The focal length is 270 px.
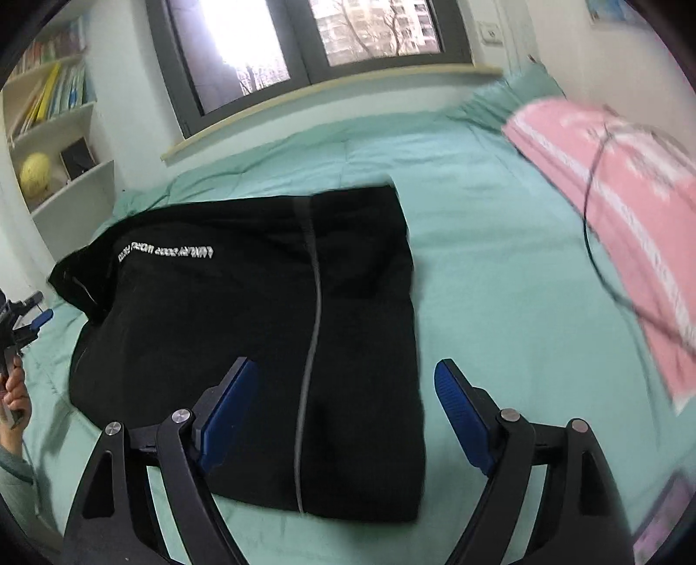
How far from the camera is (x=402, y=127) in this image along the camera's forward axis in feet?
2.258

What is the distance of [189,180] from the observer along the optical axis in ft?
2.807

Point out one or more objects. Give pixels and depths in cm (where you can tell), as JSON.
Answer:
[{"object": "yellow ball", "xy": [36, 174]}, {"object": "green bedspread", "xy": [479, 270], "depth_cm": 27.3}, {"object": "black garment", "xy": [244, 330], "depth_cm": 22.0}, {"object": "bookshelf", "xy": [65, 144]}, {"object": "dark cable", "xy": [586, 226]}, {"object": "pink pillow", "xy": [618, 209]}]

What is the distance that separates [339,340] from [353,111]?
841 millimetres

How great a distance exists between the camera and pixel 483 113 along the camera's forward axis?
57.9 centimetres

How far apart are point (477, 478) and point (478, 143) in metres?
0.686

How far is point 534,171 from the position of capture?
41.0cm

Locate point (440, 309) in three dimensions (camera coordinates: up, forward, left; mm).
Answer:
(-20, 251, -91)

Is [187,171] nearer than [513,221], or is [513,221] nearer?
[513,221]

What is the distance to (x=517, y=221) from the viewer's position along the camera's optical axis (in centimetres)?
31.6

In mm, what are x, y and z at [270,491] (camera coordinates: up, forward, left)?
(-139, 140, 52)

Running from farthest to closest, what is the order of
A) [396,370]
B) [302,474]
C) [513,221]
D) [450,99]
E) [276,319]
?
[450,99] > [513,221] > [276,319] > [396,370] > [302,474]

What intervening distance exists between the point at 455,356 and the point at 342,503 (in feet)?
0.478

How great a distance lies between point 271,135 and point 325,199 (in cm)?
80.6

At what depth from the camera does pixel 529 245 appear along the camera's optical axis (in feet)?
0.913

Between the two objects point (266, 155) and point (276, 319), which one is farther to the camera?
point (266, 155)

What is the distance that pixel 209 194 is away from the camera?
769mm

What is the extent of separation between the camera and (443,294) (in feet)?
0.866
